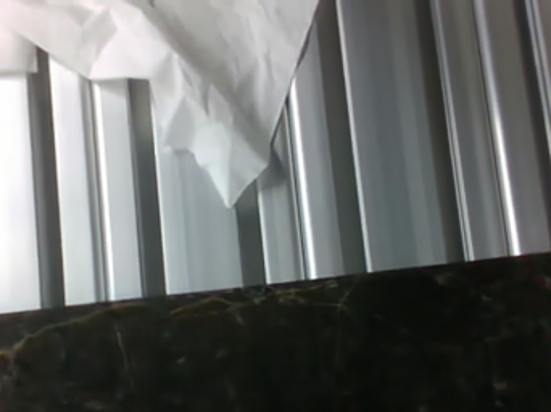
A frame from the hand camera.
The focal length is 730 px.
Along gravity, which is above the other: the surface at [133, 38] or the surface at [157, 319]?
the surface at [133, 38]
